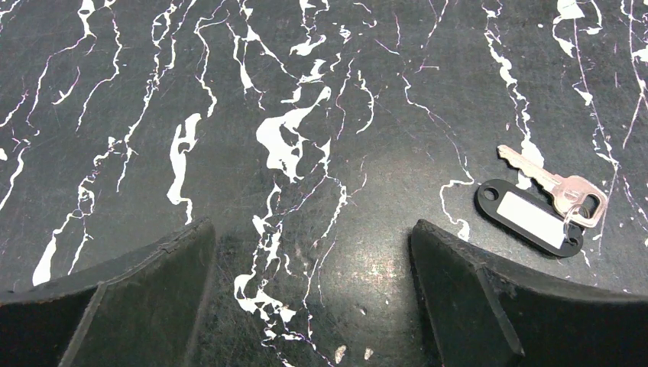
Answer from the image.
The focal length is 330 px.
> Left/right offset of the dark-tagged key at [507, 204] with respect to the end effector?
Looks like 9.0 cm right.
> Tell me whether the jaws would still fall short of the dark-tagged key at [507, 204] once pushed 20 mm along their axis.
Nope
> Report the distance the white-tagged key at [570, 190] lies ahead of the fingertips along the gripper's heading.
Still 1.5 cm.
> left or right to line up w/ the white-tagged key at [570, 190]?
Right, no doubt.
